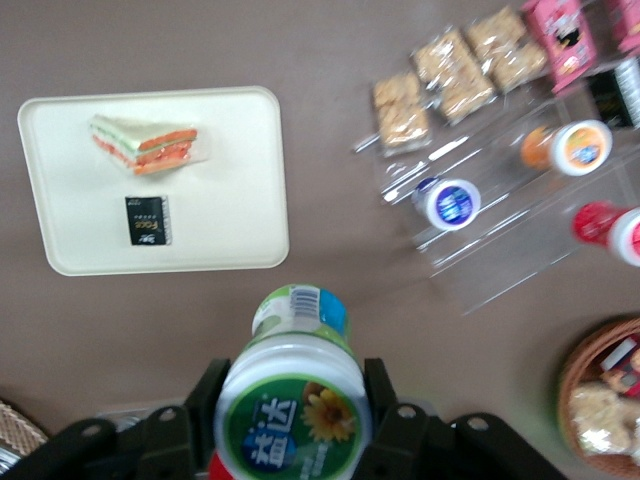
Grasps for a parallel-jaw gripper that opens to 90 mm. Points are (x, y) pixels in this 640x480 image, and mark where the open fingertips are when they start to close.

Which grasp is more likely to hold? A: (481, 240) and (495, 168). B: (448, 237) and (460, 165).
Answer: B

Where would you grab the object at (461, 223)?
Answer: [[430, 232], [459, 169]]

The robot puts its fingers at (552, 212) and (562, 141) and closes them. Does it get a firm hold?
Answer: No

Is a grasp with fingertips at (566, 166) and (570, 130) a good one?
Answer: No

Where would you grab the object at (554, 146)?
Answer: [[562, 183], [570, 113]]

